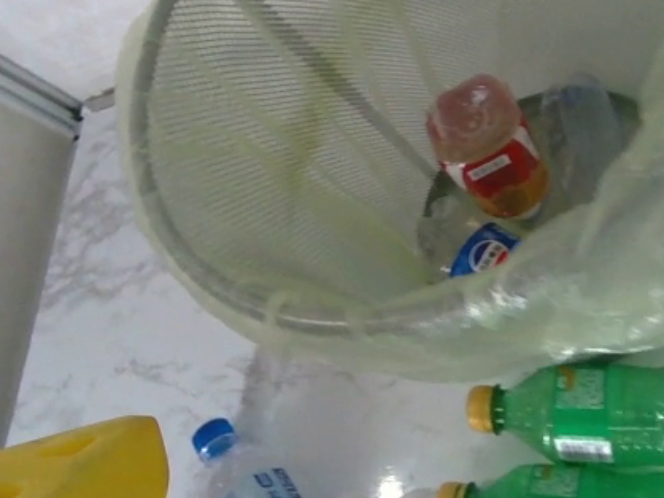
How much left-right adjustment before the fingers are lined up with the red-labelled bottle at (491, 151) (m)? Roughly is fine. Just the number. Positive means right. 0.04
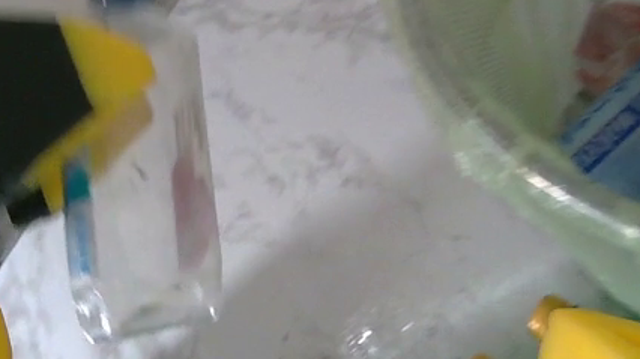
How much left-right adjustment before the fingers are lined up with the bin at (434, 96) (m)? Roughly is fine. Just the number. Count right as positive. 0.05
